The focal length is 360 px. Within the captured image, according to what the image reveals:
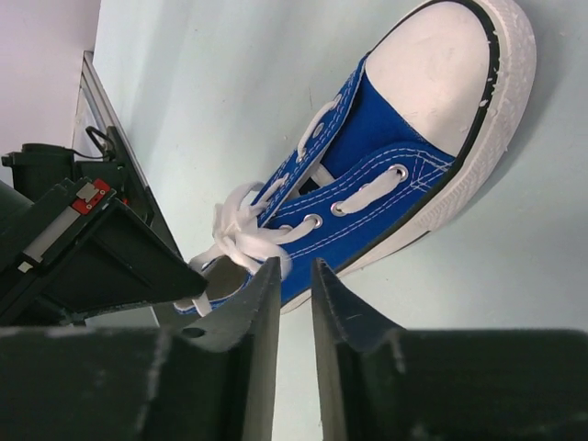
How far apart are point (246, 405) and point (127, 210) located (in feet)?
0.542

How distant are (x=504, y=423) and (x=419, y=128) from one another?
144 mm

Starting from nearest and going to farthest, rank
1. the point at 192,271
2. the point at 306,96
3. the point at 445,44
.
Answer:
the point at 445,44
the point at 192,271
the point at 306,96

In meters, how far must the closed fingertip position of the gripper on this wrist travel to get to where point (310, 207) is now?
0.042

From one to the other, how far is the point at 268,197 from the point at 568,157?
0.466 ft

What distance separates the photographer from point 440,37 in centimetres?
14.6

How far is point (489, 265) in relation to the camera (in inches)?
6.99

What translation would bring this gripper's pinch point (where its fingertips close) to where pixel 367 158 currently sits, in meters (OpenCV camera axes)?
(0.034, -0.047, 0.019)

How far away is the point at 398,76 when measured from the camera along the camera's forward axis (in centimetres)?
15.9

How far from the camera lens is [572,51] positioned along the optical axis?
148 mm

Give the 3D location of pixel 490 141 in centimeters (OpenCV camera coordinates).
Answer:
(8.0, -3.4, 14.9)

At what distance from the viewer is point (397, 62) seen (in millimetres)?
159

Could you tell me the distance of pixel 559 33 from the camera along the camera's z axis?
0.493 ft

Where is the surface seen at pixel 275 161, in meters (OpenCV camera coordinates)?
(-0.018, -0.050, 0.291)

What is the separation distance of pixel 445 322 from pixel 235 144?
229 millimetres

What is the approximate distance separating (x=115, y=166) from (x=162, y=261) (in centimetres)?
35.9

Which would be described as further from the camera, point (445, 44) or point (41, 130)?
point (41, 130)

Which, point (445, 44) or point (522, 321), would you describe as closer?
point (445, 44)

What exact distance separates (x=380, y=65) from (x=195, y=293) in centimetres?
17.0

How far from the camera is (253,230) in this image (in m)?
0.195

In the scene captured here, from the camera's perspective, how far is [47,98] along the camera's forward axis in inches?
27.03

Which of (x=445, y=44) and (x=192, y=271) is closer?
(x=445, y=44)

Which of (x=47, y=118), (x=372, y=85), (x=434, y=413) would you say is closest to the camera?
(x=434, y=413)

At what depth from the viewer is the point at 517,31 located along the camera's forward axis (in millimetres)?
135

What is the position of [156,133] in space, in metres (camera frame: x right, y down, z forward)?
(-0.180, -0.113, 0.455)

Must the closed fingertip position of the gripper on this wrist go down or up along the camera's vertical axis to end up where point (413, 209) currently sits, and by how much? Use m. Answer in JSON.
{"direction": "up", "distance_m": 0.023}

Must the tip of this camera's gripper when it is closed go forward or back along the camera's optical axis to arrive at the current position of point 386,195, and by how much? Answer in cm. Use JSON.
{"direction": "forward", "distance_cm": 2.6}
